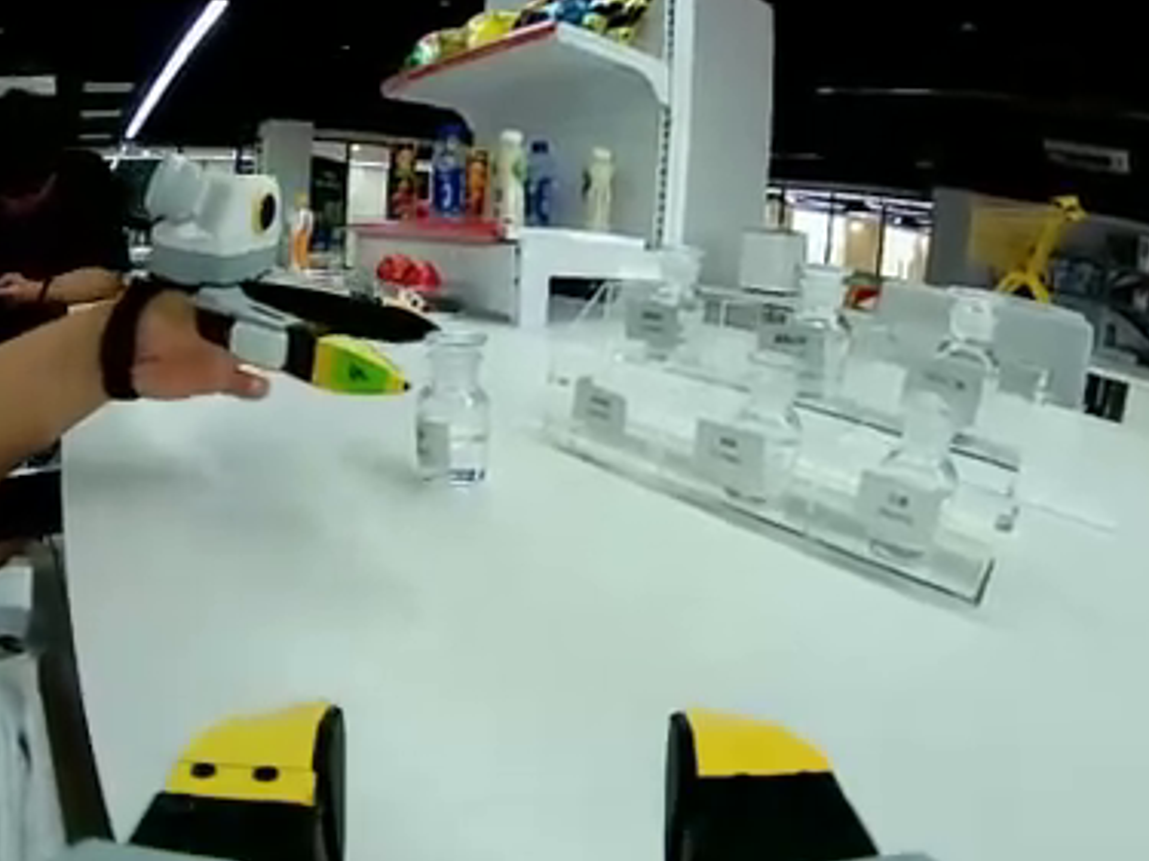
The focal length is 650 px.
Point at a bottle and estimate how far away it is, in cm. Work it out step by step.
Location: (455, 409)
Opposite edges: (453, 332), (453, 482)
Span in pixels = 482 − 332 = 150 px
True span ≈ 9.1 cm
Depth = focal length × true span ÷ span in pixels = 650 × 9.1 ÷ 150 = 39.4 cm
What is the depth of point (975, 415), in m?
0.299
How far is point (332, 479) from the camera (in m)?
0.395
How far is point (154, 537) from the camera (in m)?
0.295
